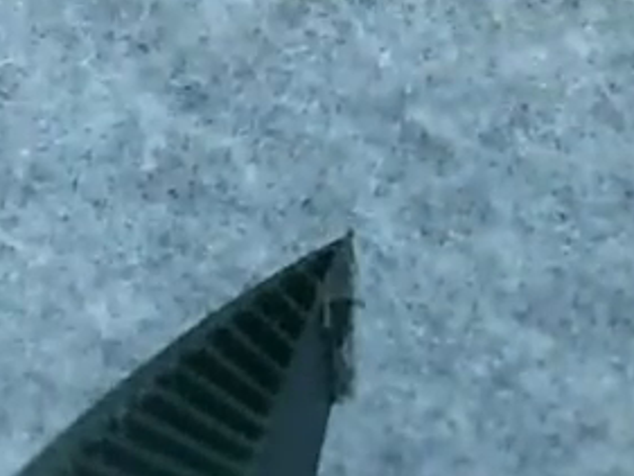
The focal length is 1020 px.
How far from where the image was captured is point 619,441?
0.128 meters

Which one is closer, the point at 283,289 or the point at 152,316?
the point at 283,289

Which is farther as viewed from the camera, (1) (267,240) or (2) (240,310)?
(1) (267,240)

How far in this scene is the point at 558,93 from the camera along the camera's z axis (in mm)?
127

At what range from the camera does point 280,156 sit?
135 millimetres

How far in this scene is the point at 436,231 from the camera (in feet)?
0.431

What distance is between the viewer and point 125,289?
141 millimetres

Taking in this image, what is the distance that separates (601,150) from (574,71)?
11 millimetres

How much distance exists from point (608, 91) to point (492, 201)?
0.066 feet

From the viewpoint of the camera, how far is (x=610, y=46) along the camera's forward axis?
0.125 m

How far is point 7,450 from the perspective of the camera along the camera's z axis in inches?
5.79

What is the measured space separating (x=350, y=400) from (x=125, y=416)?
43 millimetres

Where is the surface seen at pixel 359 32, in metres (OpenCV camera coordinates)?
(0.006, -0.027, 0.132)

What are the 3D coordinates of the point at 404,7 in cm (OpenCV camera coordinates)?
(1.1, -3.0, 13.0)

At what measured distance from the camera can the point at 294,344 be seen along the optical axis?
11.4 centimetres

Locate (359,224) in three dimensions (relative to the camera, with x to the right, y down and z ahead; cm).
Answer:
(0.6, -0.2, 13.4)

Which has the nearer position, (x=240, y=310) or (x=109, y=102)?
(x=240, y=310)

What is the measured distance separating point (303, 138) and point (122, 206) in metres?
0.027

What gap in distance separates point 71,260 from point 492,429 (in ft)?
0.199

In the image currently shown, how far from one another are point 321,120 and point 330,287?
2.3cm

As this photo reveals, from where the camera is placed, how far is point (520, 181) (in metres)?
0.129
